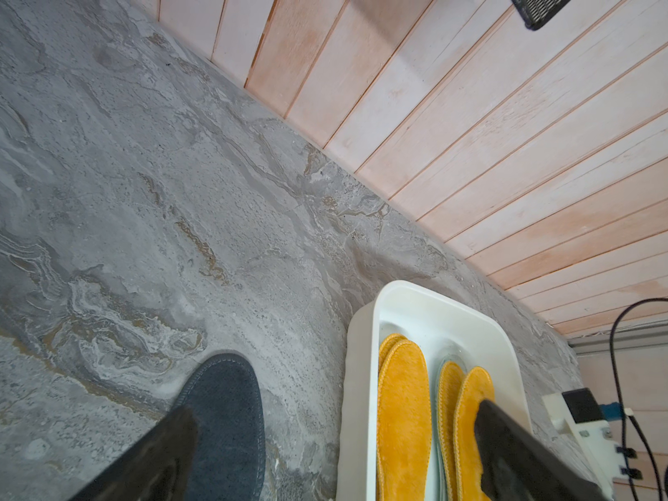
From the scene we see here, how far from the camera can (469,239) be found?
0.519 m

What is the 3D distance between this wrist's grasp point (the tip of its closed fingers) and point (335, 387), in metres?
0.212

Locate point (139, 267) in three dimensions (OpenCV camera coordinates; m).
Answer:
(-0.161, 0.014, 0.234)

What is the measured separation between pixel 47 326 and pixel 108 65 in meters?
0.241

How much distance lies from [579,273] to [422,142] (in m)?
0.403

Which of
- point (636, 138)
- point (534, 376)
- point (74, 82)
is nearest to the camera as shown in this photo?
point (74, 82)

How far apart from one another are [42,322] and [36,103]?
175 mm

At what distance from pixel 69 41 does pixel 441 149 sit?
0.431m

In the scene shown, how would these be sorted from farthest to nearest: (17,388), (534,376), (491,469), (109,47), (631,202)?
1. (534,376)
2. (631,202)
3. (109,47)
4. (17,388)
5. (491,469)

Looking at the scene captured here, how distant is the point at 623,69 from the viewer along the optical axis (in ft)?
1.001

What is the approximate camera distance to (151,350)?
0.715ft

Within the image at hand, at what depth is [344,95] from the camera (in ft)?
1.255

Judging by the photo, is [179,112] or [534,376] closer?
[179,112]

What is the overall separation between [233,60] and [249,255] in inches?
10.24

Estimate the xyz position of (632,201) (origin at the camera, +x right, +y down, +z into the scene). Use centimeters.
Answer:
(43.5, -6.6, 40.6)

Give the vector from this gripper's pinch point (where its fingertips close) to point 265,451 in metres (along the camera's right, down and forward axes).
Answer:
(-0.059, 0.107, 0.141)

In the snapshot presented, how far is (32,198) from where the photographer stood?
21.3 centimetres

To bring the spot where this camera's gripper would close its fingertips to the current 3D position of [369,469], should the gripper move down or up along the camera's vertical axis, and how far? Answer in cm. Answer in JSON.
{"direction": "down", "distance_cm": 9.9}

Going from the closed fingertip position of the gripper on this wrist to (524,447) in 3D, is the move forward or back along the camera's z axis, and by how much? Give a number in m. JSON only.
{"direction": "back", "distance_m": 0.023}

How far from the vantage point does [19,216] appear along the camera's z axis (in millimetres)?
205

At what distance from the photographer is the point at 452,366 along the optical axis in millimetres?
364

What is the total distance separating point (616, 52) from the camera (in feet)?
0.973

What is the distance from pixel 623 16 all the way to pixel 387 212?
303mm

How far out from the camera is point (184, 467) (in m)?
0.086

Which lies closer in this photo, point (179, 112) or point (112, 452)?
point (112, 452)

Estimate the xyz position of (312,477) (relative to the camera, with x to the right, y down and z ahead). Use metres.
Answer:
(-0.019, 0.190, 0.246)

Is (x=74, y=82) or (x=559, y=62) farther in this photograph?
(x=559, y=62)
